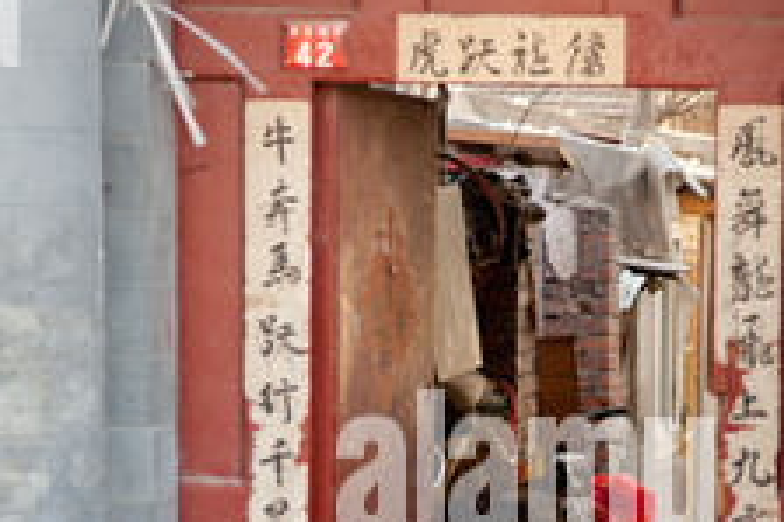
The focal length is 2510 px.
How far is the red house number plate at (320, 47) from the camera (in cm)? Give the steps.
Edge pixels: (284, 48), (345, 48)
Physical span ≈ 16.6 cm
Span in pixels = 345 - 284 = 61 px
Distance from the camera = focal length · physical span / span in pixels = 2510 · 16.6 / 61 = 683.0 cm
